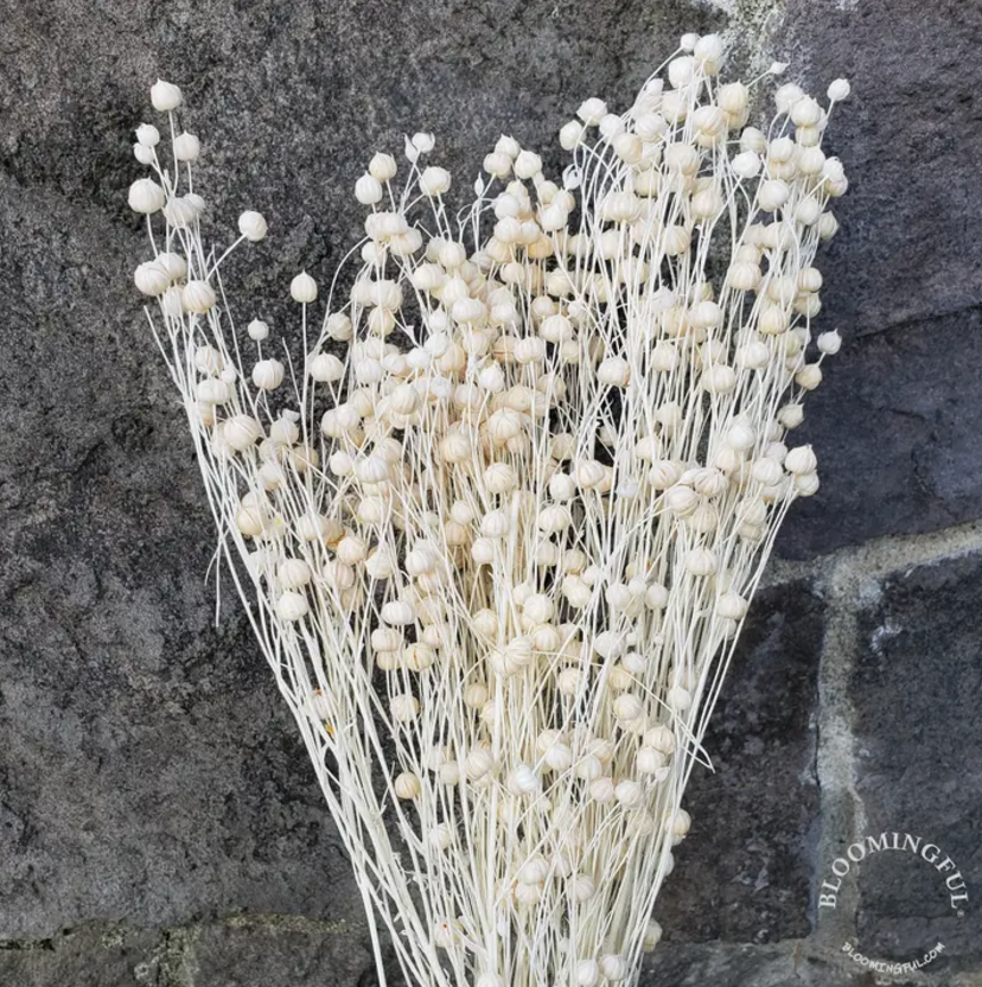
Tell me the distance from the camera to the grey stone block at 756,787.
505 mm

